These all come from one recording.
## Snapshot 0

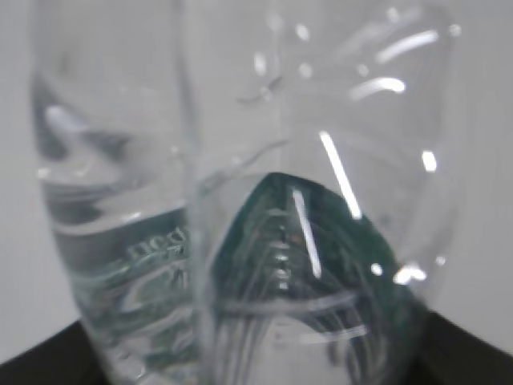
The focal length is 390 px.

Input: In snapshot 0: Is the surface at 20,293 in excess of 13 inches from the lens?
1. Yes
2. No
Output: 2.
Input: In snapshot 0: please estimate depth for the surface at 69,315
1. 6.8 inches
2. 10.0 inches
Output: 1.
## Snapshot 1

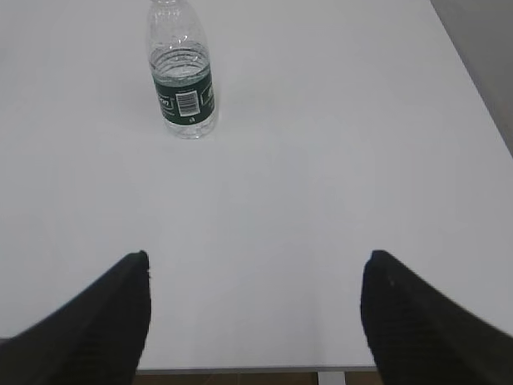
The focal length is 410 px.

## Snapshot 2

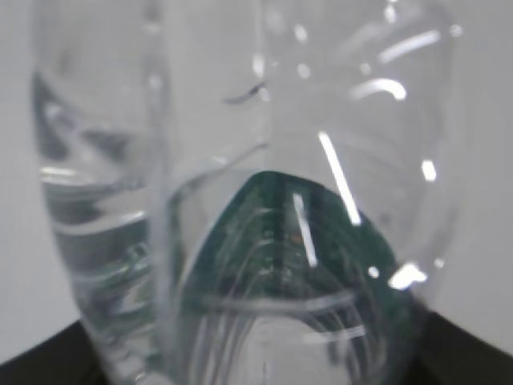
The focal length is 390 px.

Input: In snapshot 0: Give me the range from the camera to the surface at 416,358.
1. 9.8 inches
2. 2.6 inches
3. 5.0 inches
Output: 2.
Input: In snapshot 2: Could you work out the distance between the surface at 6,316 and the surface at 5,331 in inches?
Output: 0.2 inches.
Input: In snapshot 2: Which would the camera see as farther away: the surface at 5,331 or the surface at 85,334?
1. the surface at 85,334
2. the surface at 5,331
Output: 2.
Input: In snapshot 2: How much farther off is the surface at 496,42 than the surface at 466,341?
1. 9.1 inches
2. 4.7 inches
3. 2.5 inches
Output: 1.
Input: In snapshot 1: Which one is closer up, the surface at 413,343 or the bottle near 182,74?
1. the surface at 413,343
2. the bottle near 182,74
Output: 1.
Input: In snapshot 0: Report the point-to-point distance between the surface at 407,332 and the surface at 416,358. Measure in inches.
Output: 0.4 inches.
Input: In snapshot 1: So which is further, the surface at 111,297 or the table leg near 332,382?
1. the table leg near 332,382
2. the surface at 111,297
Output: 1.
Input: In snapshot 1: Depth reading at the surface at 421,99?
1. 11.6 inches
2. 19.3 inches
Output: 2.
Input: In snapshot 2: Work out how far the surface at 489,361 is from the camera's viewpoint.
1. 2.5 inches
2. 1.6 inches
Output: 1.
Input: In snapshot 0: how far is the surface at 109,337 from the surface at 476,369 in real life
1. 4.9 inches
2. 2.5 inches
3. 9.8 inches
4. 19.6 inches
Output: 2.
